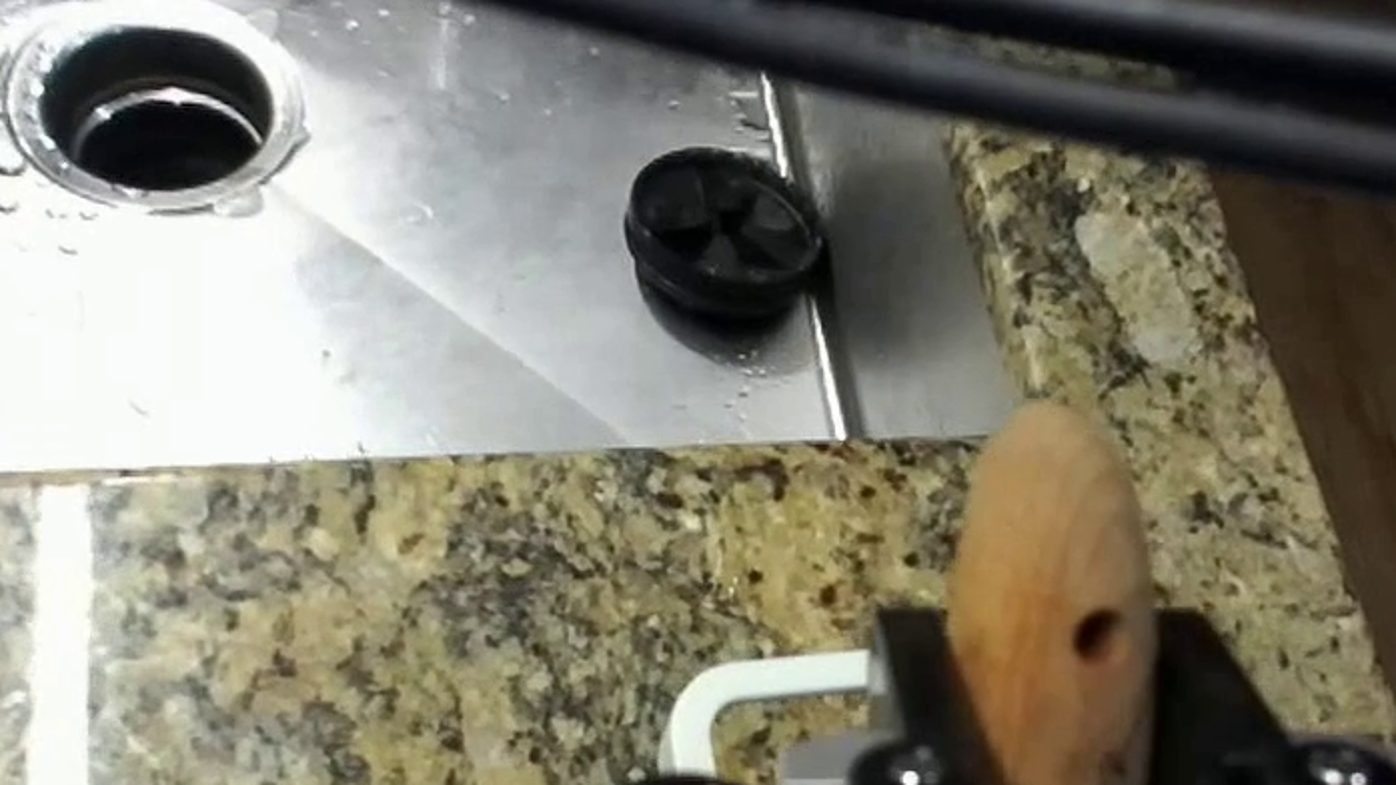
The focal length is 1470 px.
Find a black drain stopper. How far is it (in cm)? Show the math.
Location: (722, 217)
Edge pixels: (625, 236), (820, 236)
Size in pixels = 820 − 625 = 195 px
Actual size ≈ 8.5 cm
Depth = focal length × actual size / size in pixels = 1470 × 8.5 / 195 = 64.1 cm
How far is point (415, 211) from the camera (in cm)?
62.6
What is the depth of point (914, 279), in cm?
54.9
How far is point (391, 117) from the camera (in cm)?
64.4
